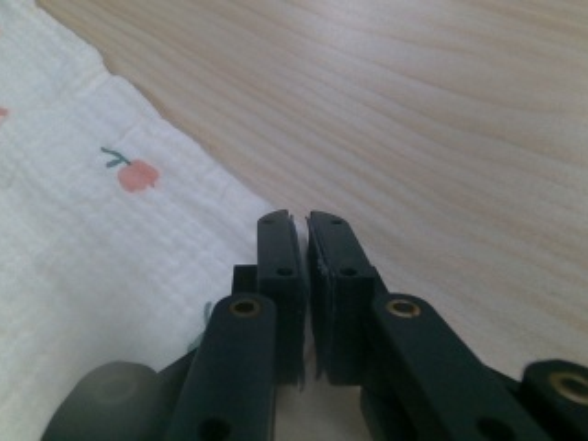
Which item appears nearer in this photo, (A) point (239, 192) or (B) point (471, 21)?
(A) point (239, 192)

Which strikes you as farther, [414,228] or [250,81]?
[250,81]

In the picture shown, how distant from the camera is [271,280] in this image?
0.243 ft

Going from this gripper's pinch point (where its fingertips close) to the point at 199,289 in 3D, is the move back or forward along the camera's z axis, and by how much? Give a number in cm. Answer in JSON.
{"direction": "back", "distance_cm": 1.9}

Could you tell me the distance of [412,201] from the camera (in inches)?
4.79

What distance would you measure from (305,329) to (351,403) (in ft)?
0.060

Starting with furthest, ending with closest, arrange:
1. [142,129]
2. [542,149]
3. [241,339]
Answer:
[142,129] > [542,149] > [241,339]

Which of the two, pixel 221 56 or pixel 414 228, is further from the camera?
pixel 221 56

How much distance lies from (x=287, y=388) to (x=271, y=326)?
2.7cm

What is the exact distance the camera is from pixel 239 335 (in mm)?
62

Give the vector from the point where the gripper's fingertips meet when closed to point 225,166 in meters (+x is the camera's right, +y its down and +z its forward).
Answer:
(-0.024, -0.025, 0.023)

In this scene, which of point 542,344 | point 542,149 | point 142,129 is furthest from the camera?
point 142,129

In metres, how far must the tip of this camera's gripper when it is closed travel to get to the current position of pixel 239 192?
0.029

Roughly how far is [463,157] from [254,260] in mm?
76

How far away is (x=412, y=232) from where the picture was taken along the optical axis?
117 millimetres

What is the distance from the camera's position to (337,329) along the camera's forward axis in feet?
0.248

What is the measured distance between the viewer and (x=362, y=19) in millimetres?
168

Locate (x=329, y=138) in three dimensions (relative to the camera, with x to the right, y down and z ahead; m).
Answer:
(0.012, -0.028, 0.137)

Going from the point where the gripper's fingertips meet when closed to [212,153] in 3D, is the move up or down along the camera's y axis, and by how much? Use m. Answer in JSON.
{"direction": "up", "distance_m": 0.030}

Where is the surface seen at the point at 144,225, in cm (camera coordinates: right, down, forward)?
(-4.6, 0.1, 12.1)

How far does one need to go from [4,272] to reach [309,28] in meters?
0.144

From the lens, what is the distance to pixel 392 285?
10.9 centimetres

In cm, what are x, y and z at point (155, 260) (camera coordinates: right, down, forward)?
(-3.9, 1.1, 11.1)

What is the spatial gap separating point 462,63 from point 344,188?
0.226 feet

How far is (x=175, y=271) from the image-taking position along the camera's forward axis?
99mm

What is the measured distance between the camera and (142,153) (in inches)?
5.60
